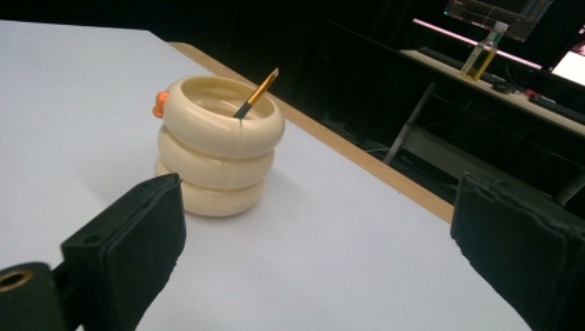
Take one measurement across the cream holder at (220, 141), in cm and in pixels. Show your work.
True span ≈ 13.1 cm
Edges: (214, 76), (226, 216)
Span in pixels = √((226 − 214)² + (216 − 76)²) = 141 px
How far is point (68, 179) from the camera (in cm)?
25.0
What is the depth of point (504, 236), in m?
0.072
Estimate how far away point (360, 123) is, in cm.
214.6
